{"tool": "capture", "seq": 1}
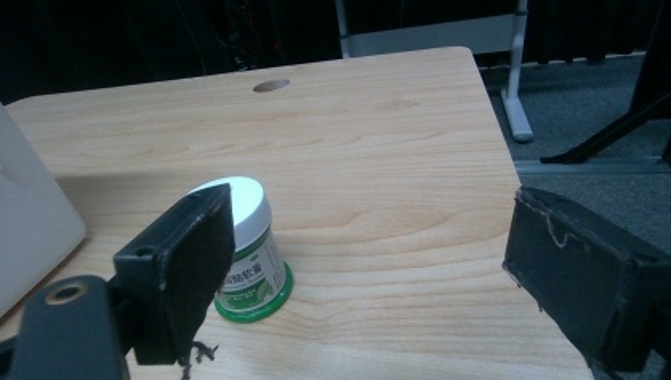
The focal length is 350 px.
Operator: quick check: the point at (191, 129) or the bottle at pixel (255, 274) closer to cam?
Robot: The bottle at pixel (255, 274).
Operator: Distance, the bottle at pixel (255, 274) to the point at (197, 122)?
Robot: 28.5 centimeters.
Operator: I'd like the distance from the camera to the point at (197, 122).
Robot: 38.3 centimeters.
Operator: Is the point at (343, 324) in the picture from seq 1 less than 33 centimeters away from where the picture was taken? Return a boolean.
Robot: True
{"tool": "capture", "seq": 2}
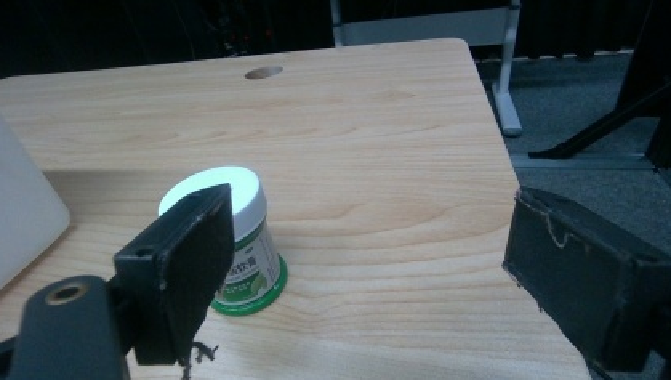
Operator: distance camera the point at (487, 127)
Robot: 25.6 centimeters.
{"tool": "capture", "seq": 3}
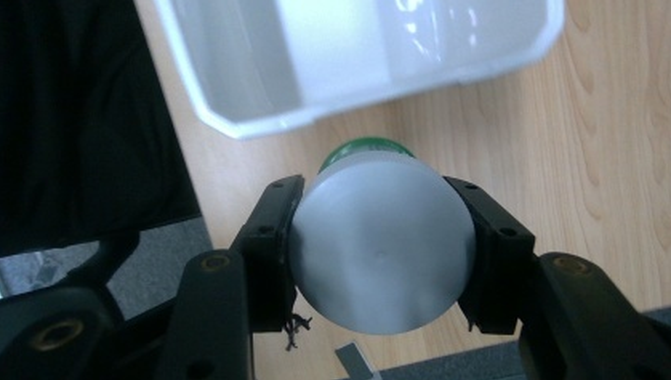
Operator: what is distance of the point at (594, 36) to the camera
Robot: 28.3 centimeters.
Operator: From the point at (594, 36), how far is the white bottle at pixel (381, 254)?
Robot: 31.8 centimeters.
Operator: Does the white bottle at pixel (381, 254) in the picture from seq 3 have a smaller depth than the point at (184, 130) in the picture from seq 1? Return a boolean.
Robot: True
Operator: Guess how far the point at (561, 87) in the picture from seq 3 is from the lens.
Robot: 29.1 centimeters.
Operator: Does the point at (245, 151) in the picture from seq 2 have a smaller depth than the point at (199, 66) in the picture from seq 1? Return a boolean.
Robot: True
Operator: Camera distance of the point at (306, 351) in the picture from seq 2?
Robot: 13.6 centimeters.
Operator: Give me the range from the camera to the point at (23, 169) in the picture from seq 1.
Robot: 18.7 centimeters.
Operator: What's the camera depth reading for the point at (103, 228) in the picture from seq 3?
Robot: 35.5 centimeters.
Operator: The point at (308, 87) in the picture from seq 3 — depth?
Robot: 28.3 centimeters.
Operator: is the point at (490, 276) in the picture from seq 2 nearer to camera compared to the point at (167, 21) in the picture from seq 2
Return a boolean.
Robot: True
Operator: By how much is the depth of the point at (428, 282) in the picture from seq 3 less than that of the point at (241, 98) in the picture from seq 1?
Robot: 34.6 centimeters.
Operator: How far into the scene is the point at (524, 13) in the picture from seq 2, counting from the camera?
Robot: 192.1 centimeters.
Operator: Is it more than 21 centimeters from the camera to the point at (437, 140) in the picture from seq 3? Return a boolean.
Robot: True
